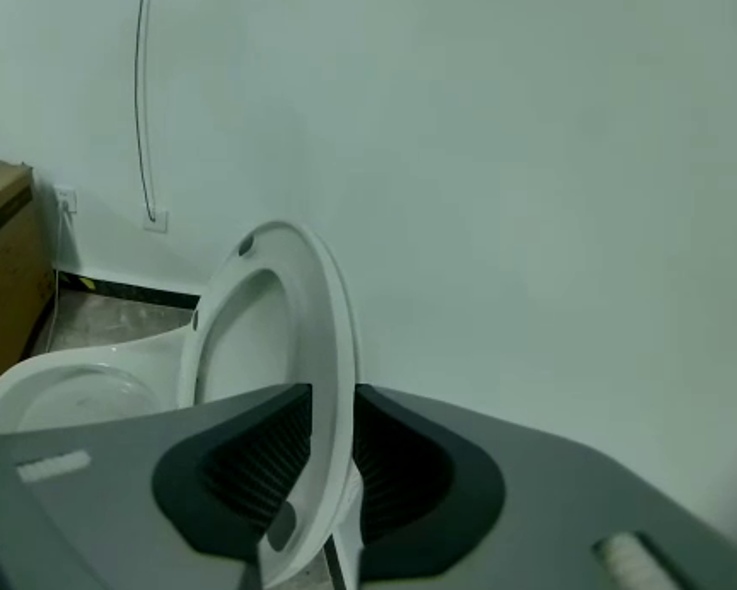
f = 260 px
camera proximity the spot at (401, 55) vs the spot at (335, 341): The spot at (335, 341).
the spot at (415, 53) z-depth: 523 mm.
range to the spot at (485, 280): 375 mm.
depth at the spot at (449, 227): 442 mm.
distance from camera to the spot at (545, 364): 290 mm.
the spot at (98, 312) depth (from camera): 676 mm.
